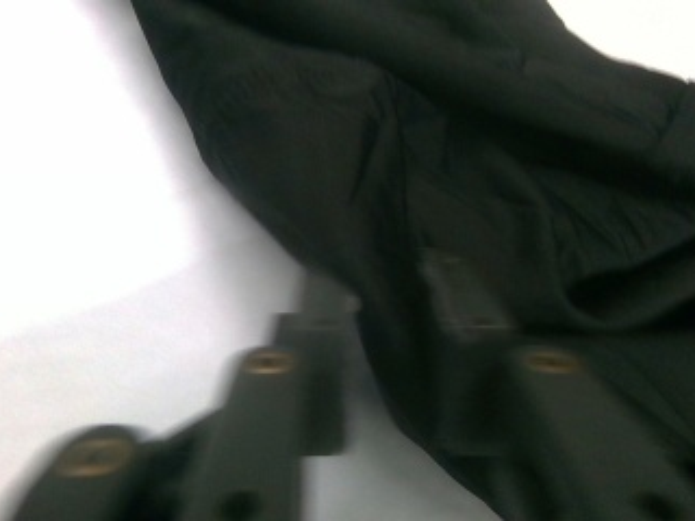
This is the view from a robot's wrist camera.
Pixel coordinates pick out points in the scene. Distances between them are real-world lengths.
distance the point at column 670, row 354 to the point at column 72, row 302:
7 inches.
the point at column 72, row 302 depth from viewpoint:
4 inches.
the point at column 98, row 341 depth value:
4 inches.
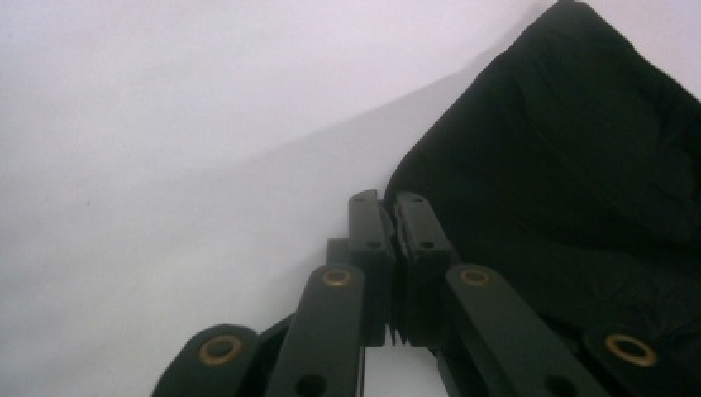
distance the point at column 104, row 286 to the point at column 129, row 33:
4 inches.
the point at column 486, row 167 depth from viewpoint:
7 inches.
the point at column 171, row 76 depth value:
6 inches.
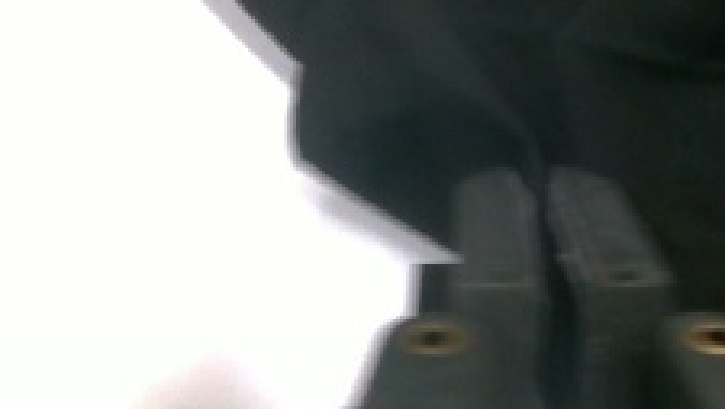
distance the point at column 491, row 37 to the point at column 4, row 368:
4 inches.
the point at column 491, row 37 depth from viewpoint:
5 inches.
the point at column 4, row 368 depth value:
5 inches.
